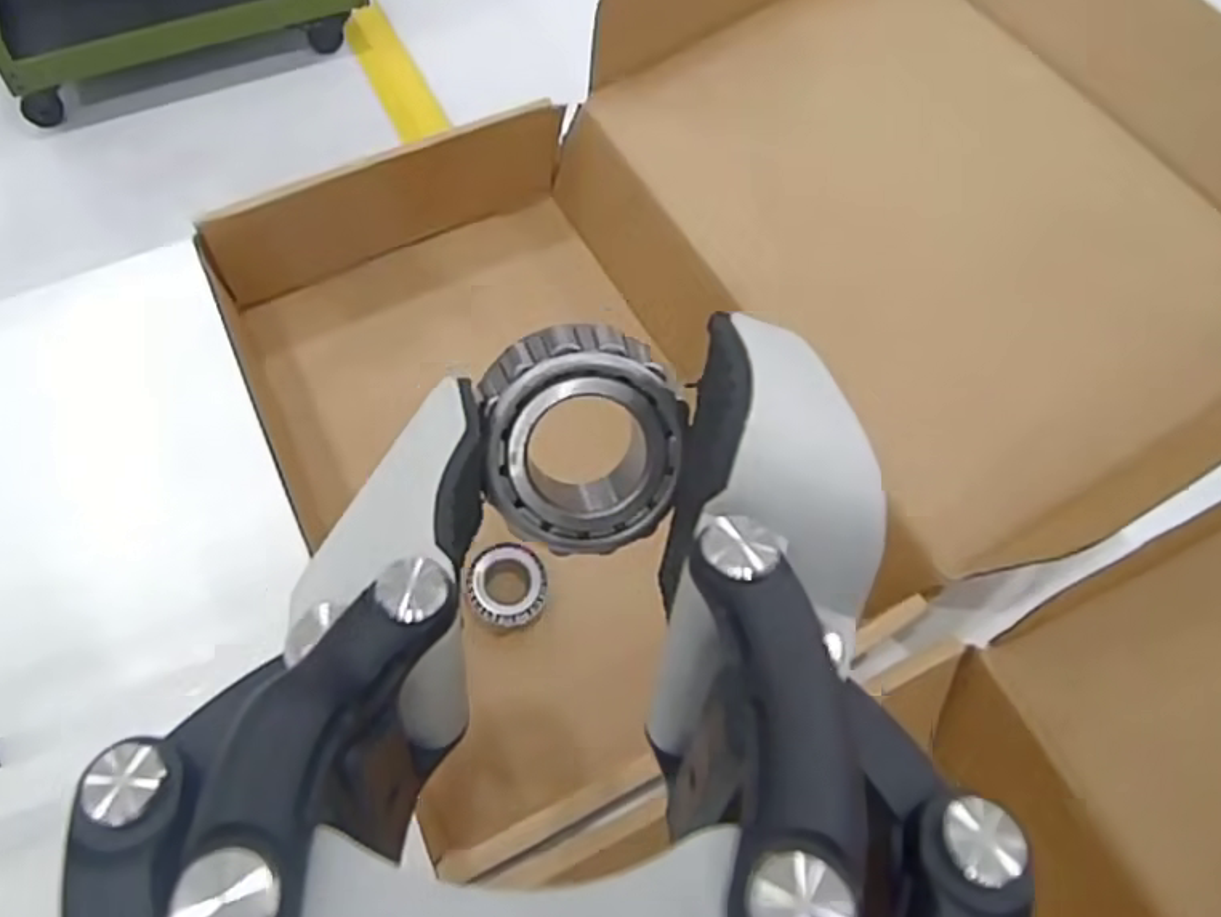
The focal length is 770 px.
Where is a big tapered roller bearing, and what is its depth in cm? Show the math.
Position in the image: (580, 361)
Edges: (577, 323), (593, 555)
Span in the image = √((593 - 577)² + (555 - 323)²) = 233 px
Real span ≈ 3.9 cm
Distance = focal length × real span / span in the image = 770 × 3.9 / 233 = 12.9 cm
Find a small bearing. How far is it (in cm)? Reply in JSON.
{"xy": [505, 585], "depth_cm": 34.8}
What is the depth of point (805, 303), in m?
0.346
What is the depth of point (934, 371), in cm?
32.1
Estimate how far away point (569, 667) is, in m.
0.331
